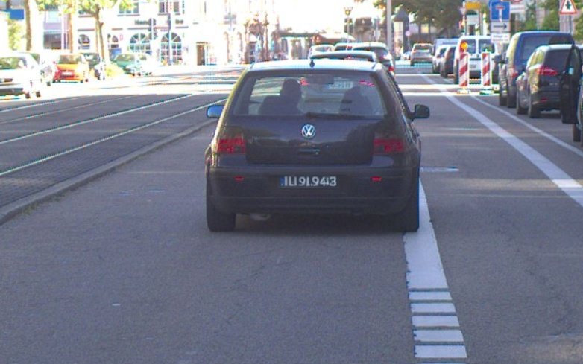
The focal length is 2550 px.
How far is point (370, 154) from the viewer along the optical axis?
19404 mm

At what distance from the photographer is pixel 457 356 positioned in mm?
12578

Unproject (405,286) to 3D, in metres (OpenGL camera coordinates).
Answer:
(0.72, -0.65, -16.15)

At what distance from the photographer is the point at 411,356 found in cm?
1251

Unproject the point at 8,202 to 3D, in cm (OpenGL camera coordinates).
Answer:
(-254, -18, -2294)

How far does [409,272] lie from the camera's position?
56.1 ft

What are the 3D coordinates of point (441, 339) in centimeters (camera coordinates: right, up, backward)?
(77, -80, -1321)

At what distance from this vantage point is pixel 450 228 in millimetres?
20687

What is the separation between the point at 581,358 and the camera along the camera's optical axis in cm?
1251

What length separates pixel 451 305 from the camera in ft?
49.1

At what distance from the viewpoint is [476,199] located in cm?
2485

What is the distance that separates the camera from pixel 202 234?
20307mm
